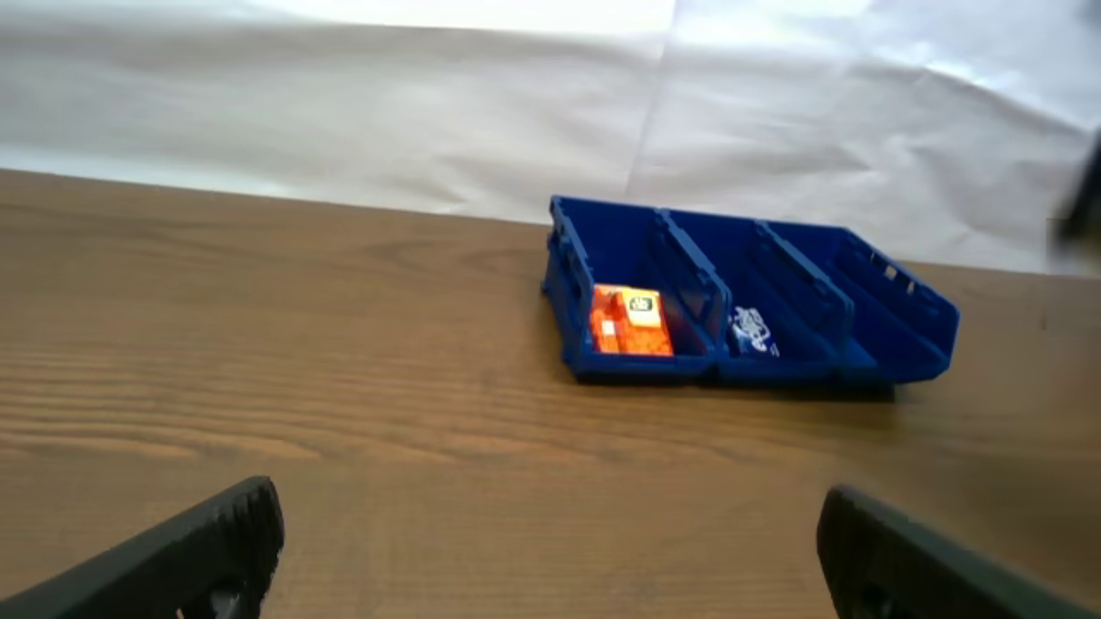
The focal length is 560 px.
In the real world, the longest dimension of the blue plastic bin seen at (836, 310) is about 31.9 centimetres.
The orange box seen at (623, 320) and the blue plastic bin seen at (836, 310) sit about 15.5 centimetres from each other.
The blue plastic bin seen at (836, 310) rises 8.2 centimetres from the table.
